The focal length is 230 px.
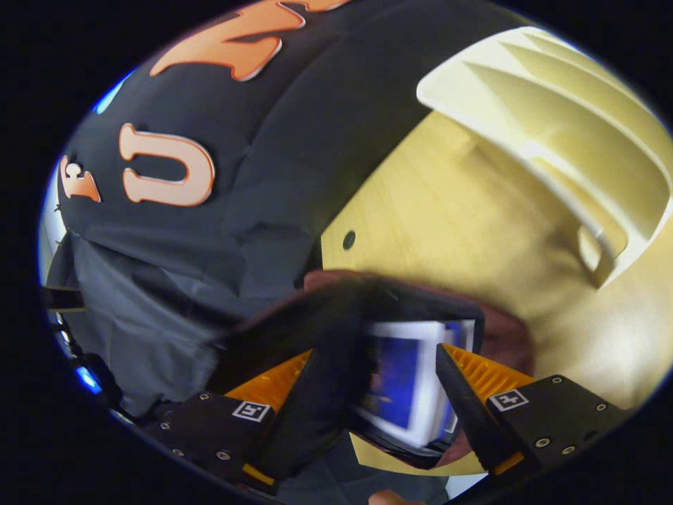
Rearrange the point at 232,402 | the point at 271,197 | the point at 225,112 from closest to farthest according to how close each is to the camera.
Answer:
the point at 232,402 < the point at 225,112 < the point at 271,197

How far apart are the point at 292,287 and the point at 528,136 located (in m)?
0.74

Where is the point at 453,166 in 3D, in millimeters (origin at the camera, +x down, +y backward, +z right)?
(-175, -331, 201)

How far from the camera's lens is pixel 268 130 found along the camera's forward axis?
379 mm

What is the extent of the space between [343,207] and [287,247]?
240 mm

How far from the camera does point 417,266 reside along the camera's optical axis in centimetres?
36.1

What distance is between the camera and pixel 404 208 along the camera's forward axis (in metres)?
0.43

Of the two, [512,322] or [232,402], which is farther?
[512,322]

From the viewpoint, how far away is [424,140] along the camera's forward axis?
0.42 metres

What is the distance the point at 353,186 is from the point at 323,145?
179 millimetres

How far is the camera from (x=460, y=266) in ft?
0.94

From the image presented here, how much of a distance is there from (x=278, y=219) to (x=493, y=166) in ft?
1.88

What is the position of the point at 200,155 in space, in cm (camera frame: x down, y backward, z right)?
(-23.7, -38.0, -30.6)

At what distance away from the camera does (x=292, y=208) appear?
0.62 metres

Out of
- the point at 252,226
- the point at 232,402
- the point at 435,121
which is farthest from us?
the point at 252,226

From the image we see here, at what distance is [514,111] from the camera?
0.503ft

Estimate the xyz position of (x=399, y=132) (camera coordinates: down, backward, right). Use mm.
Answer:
(-327, -451, 138)

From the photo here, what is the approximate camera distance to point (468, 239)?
0.922 ft

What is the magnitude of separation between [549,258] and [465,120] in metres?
0.19

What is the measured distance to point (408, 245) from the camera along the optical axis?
0.39 m

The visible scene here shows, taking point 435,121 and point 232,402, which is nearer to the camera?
point 232,402

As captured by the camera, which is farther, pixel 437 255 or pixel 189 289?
pixel 189 289

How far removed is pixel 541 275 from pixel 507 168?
18.0 cm
